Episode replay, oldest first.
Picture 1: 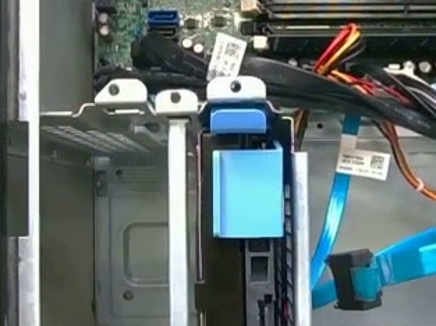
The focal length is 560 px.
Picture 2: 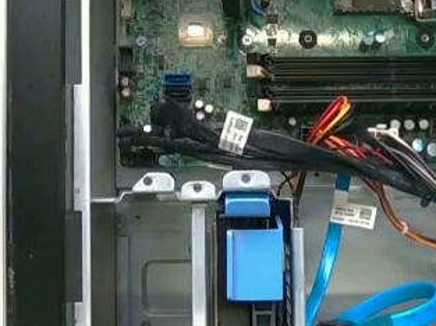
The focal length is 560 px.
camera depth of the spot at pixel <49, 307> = 18.8 centimeters.
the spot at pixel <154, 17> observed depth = 35.4 centimeters.
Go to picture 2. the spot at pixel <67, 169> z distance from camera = 19.4 centimeters.
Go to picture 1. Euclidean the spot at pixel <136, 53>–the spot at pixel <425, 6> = 15.7 centimeters.
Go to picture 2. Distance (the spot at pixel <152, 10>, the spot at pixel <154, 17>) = 0.5 centimeters.
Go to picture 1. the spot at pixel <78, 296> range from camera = 27.3 centimeters.
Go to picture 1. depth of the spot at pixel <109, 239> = 31.8 centimeters.
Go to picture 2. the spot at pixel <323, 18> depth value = 35.1 centimeters.
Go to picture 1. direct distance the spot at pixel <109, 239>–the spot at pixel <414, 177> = 17.3 centimeters.
